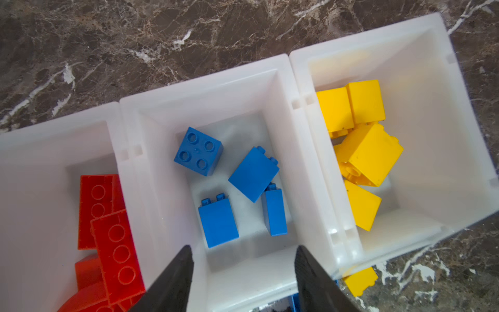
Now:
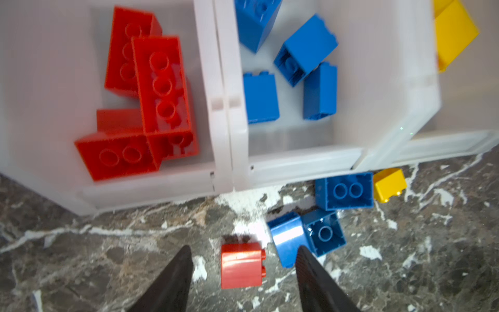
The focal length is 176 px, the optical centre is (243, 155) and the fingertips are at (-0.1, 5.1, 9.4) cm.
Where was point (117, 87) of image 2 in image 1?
[88, 245]
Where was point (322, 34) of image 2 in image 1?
[263, 163]
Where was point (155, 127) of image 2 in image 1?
[118, 295]
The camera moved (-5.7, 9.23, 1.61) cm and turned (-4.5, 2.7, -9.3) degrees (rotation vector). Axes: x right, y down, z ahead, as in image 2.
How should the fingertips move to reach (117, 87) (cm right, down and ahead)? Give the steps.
In image 1: (88, 245)
Lens distortion: small, but non-square pixels can throw off triangulation
Depth ≈ 14.5 cm
Right of the camera ≈ -10.4 cm
Down from the camera ≈ -5.3 cm
Offset = (right, down, depth) − fingertips = (-10.4, -5.3, 14.5) − (-0.1, 5.1, 9.4) = (-10.3, -10.4, 5.1) cm
Between the fingers? no
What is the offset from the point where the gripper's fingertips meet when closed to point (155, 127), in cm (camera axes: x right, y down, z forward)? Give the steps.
In image 1: (118, 295)
Lens distortion: small, but non-square pixels can throw off triangulation
Depth ≈ 12.6 cm
Right of the camera = (x − centre x) × depth ÷ focal length = (155 − 243) × 12.6 ÷ 176 = -6.3 cm
Down from the camera = (y − centre y) × depth ÷ focal length = (127 − 155) × 12.6 ÷ 176 = -2.0 cm
Offset = (right, down, depth) − fingertips = (-6.3, -2.0, 12.6) − (-0.1, 5.1, 9.4) = (-6.2, -7.1, 3.2) cm
Between the fingers? no
